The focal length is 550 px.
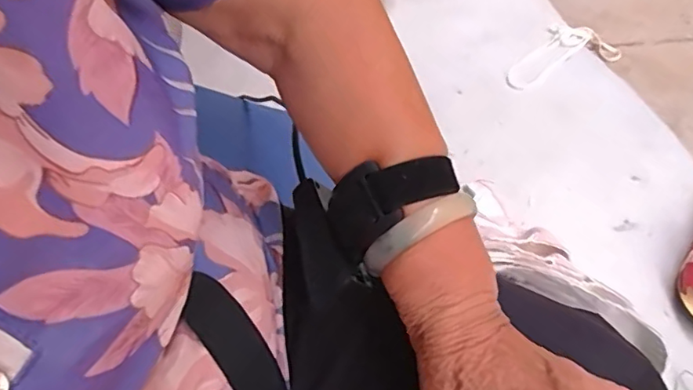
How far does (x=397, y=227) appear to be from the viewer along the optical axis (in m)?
0.269

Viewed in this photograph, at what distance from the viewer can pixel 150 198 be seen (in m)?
0.218

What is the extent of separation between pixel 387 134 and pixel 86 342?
15.6 centimetres

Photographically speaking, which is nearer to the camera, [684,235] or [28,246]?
[28,246]

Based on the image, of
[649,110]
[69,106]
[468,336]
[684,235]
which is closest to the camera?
[69,106]

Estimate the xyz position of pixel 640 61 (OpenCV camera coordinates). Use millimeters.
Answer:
(589, -266, 1026)

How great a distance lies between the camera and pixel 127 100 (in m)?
0.206

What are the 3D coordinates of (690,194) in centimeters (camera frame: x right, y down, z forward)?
(54.4, -0.1, 81.4)

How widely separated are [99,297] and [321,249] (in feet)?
0.450

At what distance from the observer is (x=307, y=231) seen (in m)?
0.326

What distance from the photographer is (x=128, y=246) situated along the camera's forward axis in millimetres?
210

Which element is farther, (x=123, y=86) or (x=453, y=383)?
(x=453, y=383)

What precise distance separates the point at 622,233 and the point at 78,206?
80.5 cm

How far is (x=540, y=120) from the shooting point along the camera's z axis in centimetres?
96.3

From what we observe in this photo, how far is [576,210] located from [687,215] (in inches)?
6.43

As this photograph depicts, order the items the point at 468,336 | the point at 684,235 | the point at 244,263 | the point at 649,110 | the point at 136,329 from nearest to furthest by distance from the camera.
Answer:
the point at 136,329 → the point at 468,336 → the point at 244,263 → the point at 684,235 → the point at 649,110

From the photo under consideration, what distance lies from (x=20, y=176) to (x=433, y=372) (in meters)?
0.180

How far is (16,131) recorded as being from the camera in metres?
0.180

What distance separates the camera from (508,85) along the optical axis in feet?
3.309

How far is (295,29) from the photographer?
0.916 ft

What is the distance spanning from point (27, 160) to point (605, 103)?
97.4cm

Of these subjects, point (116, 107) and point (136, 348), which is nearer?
point (116, 107)

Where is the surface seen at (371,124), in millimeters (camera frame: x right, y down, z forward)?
(14, -36, 274)
